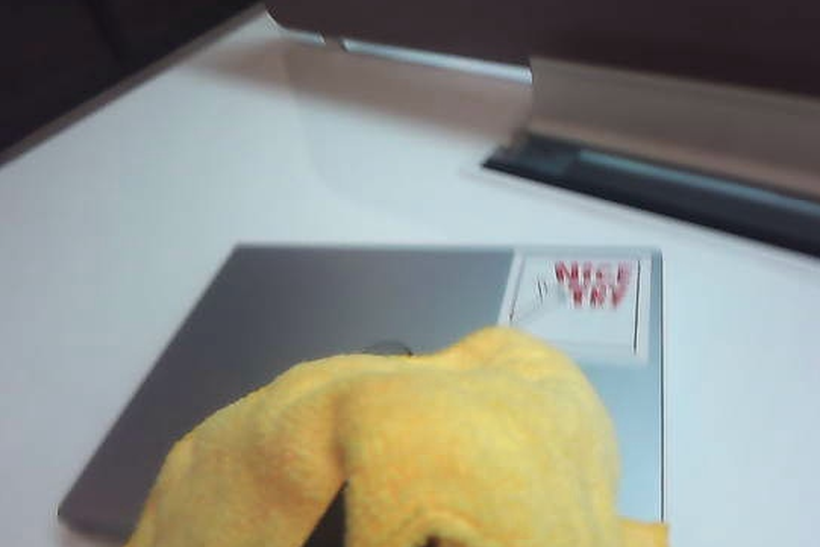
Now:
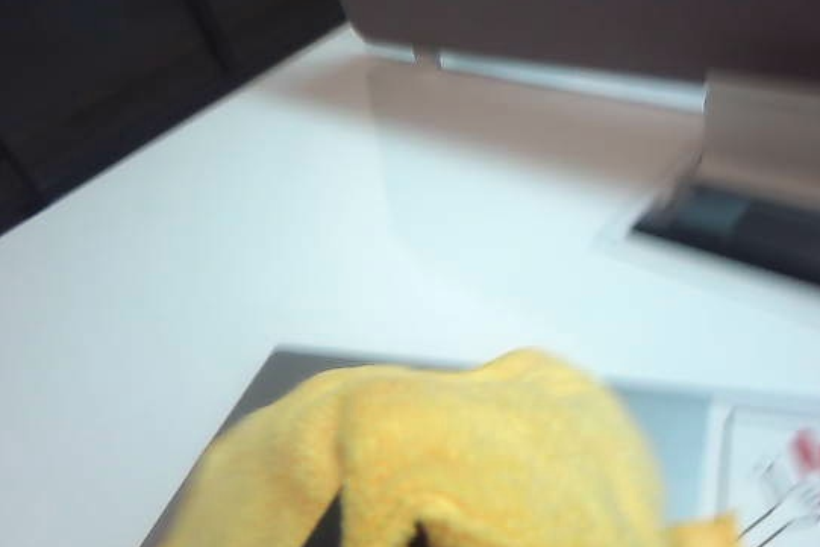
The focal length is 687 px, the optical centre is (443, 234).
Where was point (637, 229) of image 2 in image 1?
[487, 165]
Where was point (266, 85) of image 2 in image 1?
[194, 64]
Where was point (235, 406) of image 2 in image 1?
[207, 283]
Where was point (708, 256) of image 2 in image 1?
[530, 176]
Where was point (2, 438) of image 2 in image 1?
[16, 322]
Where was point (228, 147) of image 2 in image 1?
[167, 113]
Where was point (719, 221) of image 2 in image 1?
[538, 155]
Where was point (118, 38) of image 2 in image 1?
[8, 22]
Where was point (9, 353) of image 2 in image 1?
[4, 269]
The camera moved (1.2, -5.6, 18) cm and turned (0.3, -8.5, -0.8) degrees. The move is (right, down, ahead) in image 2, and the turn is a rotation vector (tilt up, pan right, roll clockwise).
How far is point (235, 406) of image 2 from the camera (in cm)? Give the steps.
Same point in image 1: (207, 283)
Lens distortion: small
Without the rotation = (207, 283) rotated by (-0.3, 8.5, 0.8) degrees = (315, 282)
Shift in y = 282 - 406 = -124 px
Pixels from centre = 282 - 234 = 48 px
Depth = (focal length · move down - pixels from centre · move ahead) / shift = (687 · (-5.6) - 48 · 18) / (-124) = (-3847.2 - 864) / (-124) = -4711.2 / (-124) = 38.0 cm
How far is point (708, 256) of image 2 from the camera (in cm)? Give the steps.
Same point in image 1: (530, 176)
Lens distortion: small
Without the rotation = (530, 176) rotated by (-0.3, 8.5, 0.8) degrees = (637, 180)
Shift in y = 180 - 256 = -76 px
Pixels from centre = 180 - 234 = -54 px
Depth = (focal length · move down - pixels from centre · move ahead) / shift = (687 · (-5.6) - (-54) · 18) / (-76) = (-3847.2 - (-972)) / (-76) = -2875.2 / (-76) = 37.8 cm
